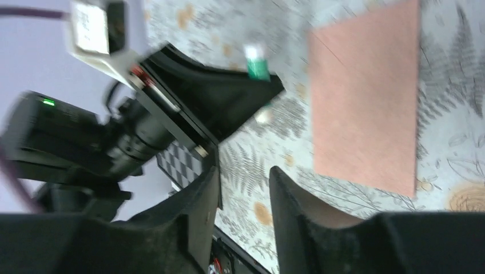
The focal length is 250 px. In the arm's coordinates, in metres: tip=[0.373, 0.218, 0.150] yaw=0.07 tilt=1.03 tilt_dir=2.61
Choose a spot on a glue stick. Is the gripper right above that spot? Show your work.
Glue stick: pixel (257, 64)
Spot straight below the gripper: (373, 124)
Gap right in the image ≈ -0.071 m
Gap up in the image ≈ 0.054 m
Image right, in the arm's axes = (cos(yaw), sin(yaw)) = (cos(0.07), sin(0.07)) = (0.998, 0.070)
Image up, in the arm's axes = (-sin(yaw), cos(yaw)) = (-0.070, 0.998)
Move = gap right · image right + gap up · image up = -0.071 · (0.998, 0.070) + 0.054 · (-0.070, 0.998) = (-0.075, 0.049) m
New position = tip + move = (0.373, 0.218) + (-0.075, 0.049) = (0.298, 0.267) m
Distance to move = √((-0.075)² + 0.049²) = 0.090 m
Lined up (within 0.02 m)? 0.090 ≥ 0.02, so no
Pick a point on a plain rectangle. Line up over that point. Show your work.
Plain rectangle: pixel (366, 97)
Spot straight below the gripper: (373, 124)
Gap right in the image ≈ -0.011 m
Gap up in the image ≈ 0.024 m
Image right, in the arm's axes = (cos(yaw), sin(yaw)) = (cos(0.07), sin(0.07)) = (0.998, 0.070)
Image up, in the arm's axes = (-sin(yaw), cos(yaw)) = (-0.070, 0.998)
Move = gap right · image right + gap up · image up = -0.011 · (0.998, 0.070) + 0.024 · (-0.070, 0.998) = (-0.013, 0.023) m
New position = tip + move = (0.373, 0.218) + (-0.013, 0.023) = (0.360, 0.241) m
Distance to move = √((-0.013)² + 0.023²) = 0.026 m
Lined up already (within 0.02 m)? 0.026 ≥ 0.02, so no
